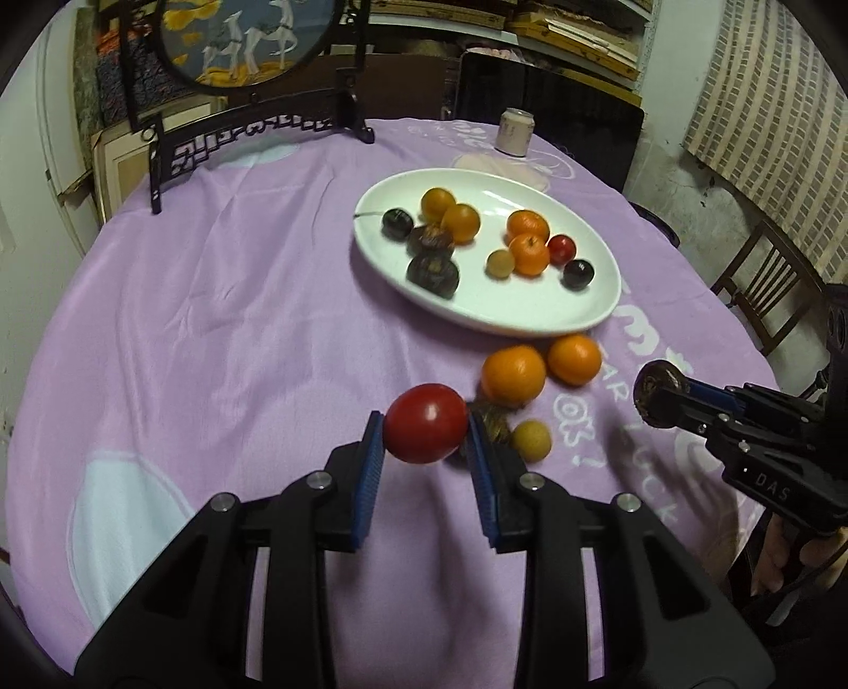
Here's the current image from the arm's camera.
Relative to the white plate near (519, 305), the red tomato near (425, 424) in camera depth is closer.
Against the dark wrinkled fruit near (431, 271), in depth from the camera, the red tomato near (425, 424) is closer.
For the red tomato near (425, 424) versus the dark wrinkled fruit near (431, 271) in the camera frame, the vertical direction is down.
